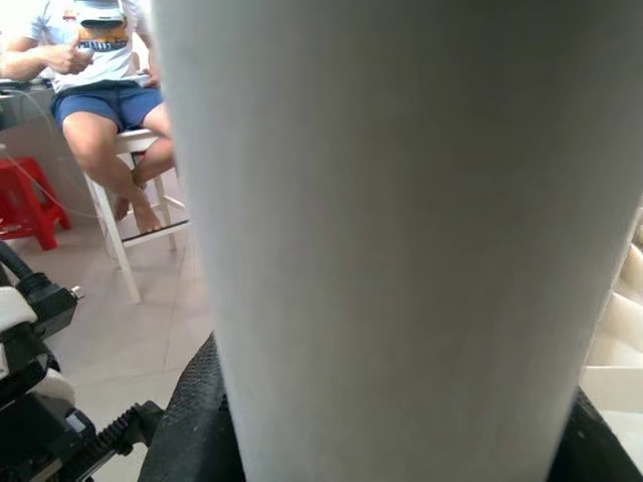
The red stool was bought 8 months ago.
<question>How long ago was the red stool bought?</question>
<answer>The red stool was bought 8 months ago.</answer>
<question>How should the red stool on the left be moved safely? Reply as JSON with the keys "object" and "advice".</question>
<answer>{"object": "red stool", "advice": "Check that the nearby cable is clear of it, then lift it by the seat and keep it level."}</answer>
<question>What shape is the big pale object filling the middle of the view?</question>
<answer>A smooth, tapering cylinder</answer>
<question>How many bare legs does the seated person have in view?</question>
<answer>Two legs</answer>
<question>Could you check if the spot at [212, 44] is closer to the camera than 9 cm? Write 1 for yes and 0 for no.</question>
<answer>1</answer>
